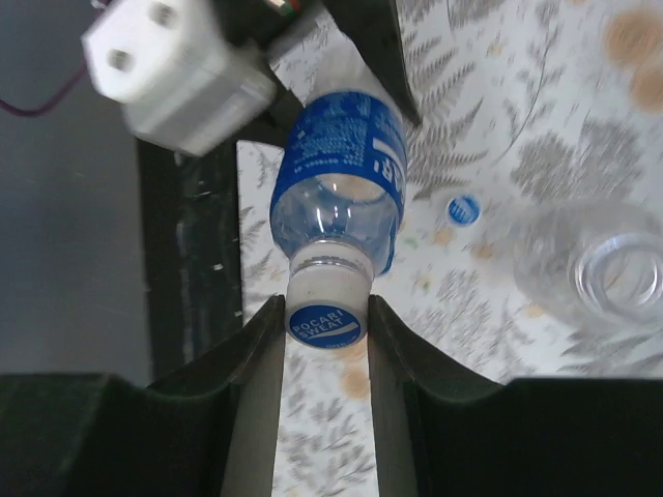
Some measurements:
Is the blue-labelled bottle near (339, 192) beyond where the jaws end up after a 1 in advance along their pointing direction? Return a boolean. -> True
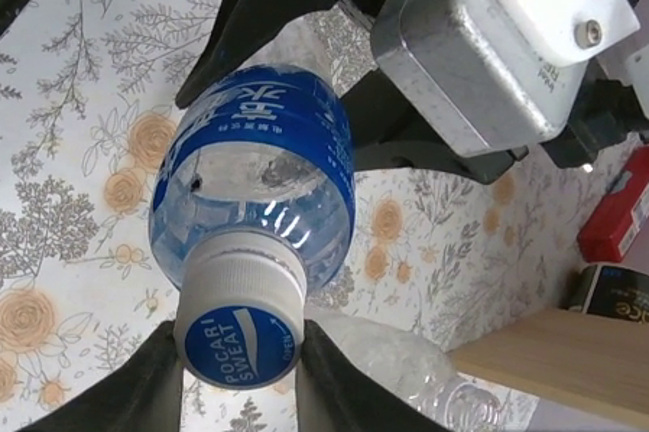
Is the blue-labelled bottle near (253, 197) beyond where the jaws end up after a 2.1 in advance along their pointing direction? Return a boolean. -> False
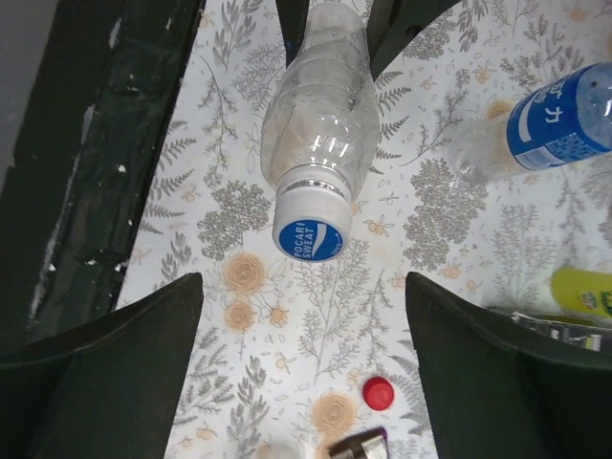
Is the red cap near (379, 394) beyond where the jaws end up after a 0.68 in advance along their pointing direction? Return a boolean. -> True
